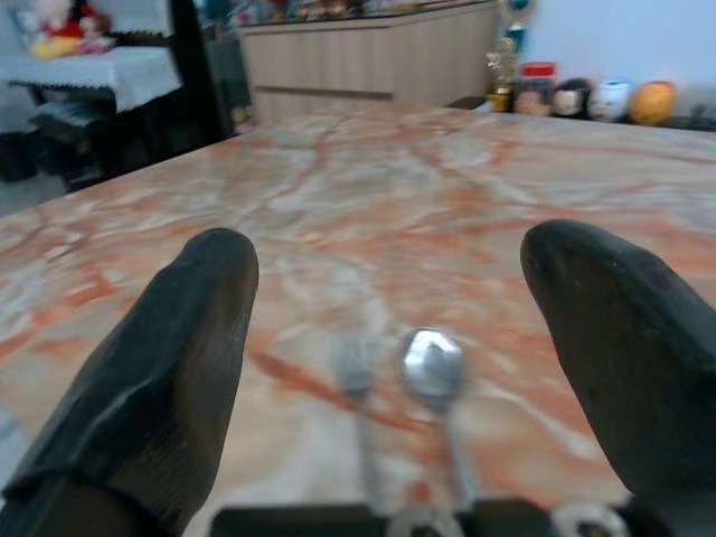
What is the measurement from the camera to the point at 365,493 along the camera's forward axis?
0.234m

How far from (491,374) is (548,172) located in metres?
0.379

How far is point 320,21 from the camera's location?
45.42 inches

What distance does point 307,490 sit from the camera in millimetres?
238

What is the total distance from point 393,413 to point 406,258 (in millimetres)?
182

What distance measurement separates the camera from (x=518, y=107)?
1307 mm

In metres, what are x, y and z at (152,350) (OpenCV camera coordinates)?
(-0.028, 0.012, 0.061)

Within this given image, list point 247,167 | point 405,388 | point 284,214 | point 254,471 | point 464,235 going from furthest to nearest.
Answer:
1. point 247,167
2. point 284,214
3. point 464,235
4. point 405,388
5. point 254,471

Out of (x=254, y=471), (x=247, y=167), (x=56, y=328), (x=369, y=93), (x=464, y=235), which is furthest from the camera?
(x=369, y=93)

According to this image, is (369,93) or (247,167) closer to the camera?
(247,167)

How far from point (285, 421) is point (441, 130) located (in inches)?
25.03

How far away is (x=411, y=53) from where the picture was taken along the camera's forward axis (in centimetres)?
109.1

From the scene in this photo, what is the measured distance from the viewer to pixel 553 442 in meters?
0.250

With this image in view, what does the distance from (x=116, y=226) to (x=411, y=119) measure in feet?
1.839

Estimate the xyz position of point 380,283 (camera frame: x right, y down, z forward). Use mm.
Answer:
(21, 19, 397)

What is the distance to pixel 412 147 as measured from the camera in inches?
28.34

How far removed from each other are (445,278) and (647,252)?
320 millimetres

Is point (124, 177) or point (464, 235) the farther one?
point (124, 177)

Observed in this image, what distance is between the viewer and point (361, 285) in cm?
39.6

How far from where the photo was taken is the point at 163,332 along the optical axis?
0.062 m

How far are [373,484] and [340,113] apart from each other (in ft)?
2.729

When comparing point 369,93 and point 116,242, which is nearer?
point 116,242

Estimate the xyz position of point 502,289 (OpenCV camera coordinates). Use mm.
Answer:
(121, 22, 374)
